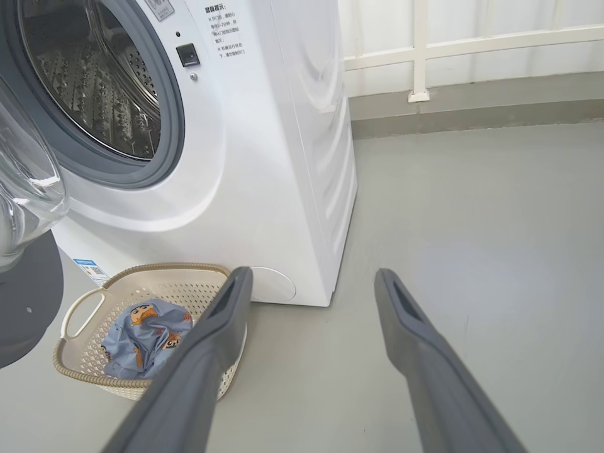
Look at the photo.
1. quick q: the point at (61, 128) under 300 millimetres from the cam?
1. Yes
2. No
2
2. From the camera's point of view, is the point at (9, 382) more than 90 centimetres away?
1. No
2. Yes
1
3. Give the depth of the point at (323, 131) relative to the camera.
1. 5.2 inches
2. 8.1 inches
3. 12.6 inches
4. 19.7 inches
4
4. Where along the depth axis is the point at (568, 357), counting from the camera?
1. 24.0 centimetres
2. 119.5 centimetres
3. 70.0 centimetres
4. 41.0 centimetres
4
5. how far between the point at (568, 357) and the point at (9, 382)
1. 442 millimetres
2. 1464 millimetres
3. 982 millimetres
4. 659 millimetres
3
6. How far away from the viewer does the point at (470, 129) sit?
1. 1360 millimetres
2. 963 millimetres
2
